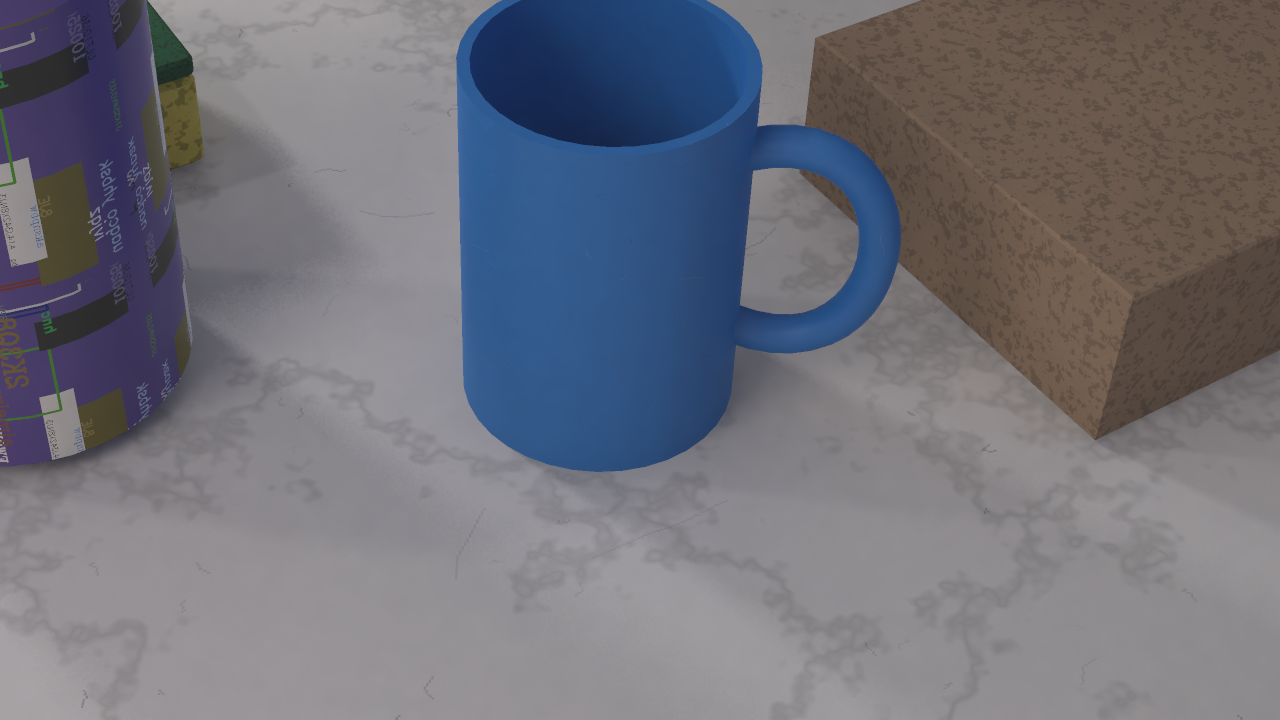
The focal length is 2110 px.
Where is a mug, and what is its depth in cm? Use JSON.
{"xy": [628, 232], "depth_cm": 46.9}
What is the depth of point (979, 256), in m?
0.549
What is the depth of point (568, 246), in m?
0.473
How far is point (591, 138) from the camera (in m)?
0.533
